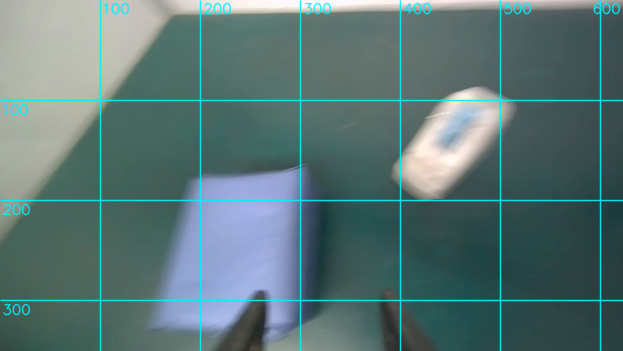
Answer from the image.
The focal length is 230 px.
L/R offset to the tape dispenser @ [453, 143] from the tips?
right by 14.3 centimetres
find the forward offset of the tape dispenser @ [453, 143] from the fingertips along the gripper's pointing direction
about 17.1 centimetres
